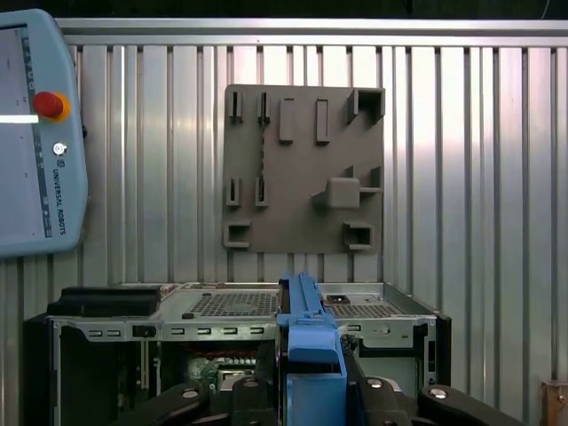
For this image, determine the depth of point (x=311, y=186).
17.9 in
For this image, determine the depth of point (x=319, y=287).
17.8 in
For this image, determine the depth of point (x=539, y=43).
18.4 in
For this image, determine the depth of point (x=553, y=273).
18.4 in
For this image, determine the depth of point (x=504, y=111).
18.4 in
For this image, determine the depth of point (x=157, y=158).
18.0 in
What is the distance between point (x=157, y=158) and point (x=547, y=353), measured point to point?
22.9 in
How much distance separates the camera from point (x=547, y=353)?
18.4 in
